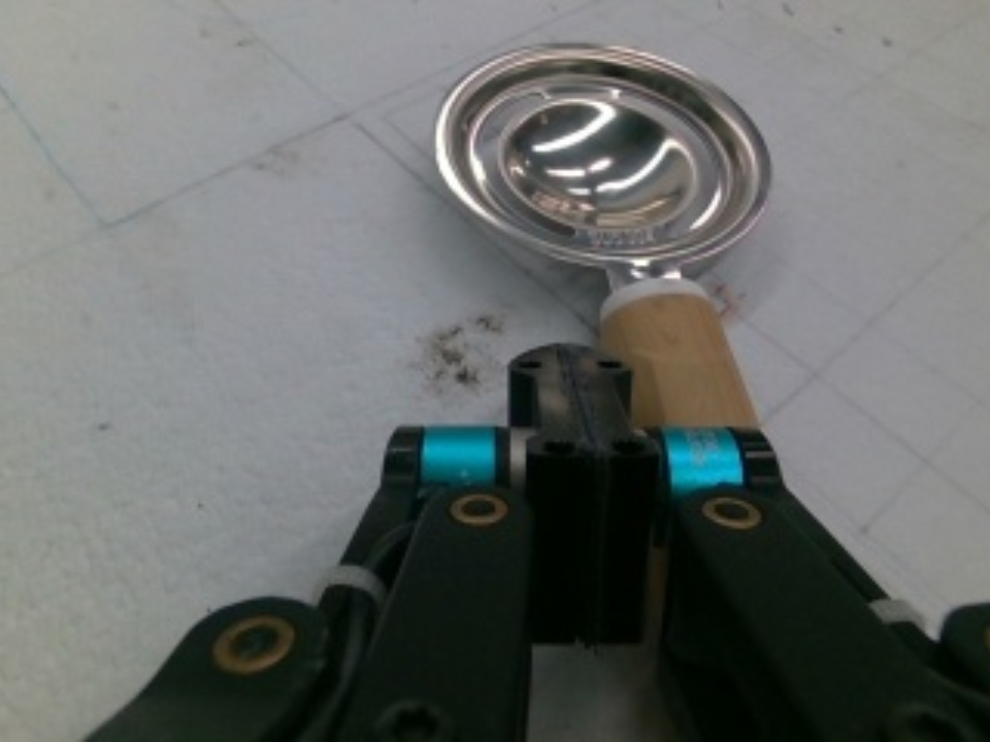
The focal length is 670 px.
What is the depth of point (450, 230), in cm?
15.0
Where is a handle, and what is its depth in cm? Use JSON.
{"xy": [660, 323], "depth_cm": 10.4}
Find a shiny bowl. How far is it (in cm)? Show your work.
Pixel: (604, 159)
Edge pixels: (437, 120), (767, 191)
Apparent size = √((767 − 437)² + (191 − 120)²) = 338 px
True size ≈ 7.6 cm
Distance = focal length × true size / apparent size = 670 × 7.6 / 338 = 15.1 cm
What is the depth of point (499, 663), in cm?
5.0
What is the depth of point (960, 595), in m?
0.106
